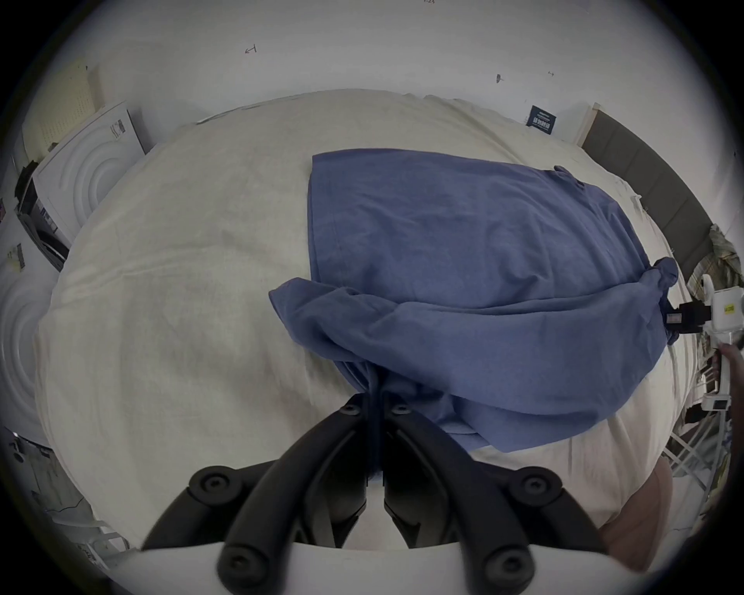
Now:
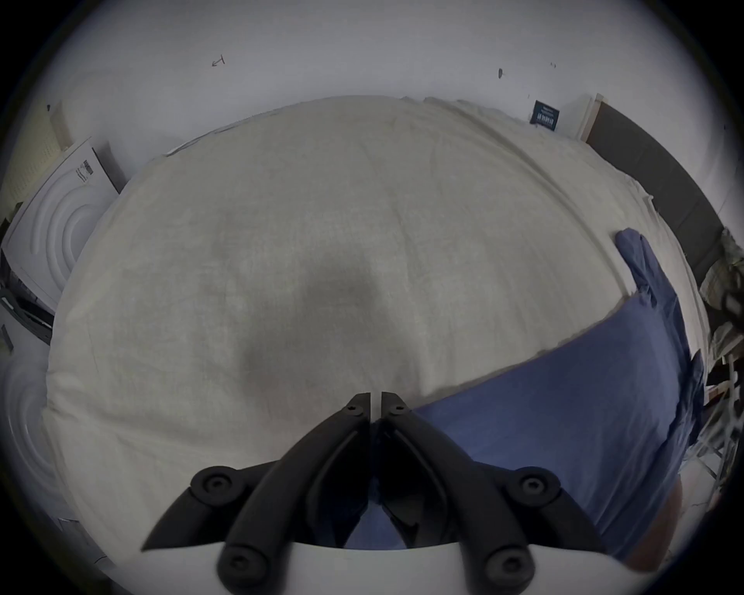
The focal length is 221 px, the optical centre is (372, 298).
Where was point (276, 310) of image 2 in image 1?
[280, 188]
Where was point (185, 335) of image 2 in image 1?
[213, 205]
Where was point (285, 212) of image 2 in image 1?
[296, 149]
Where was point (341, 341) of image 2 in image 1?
[317, 200]
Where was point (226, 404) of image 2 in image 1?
[230, 232]
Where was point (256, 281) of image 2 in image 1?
[271, 177]
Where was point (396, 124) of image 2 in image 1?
[390, 110]
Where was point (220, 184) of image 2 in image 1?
[249, 138]
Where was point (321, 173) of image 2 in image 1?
[325, 133]
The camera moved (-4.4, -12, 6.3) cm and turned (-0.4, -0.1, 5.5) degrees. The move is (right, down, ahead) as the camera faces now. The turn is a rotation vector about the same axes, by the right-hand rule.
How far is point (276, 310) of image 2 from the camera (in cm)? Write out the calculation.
Same point in image 1: (280, 188)
Lens distortion: too large to triangulate
Depth by eye: about 14.5 cm
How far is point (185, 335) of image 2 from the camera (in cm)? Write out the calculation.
Same point in image 1: (213, 205)
Lens distortion: too large to triangulate
Depth by eye: about 13.3 cm
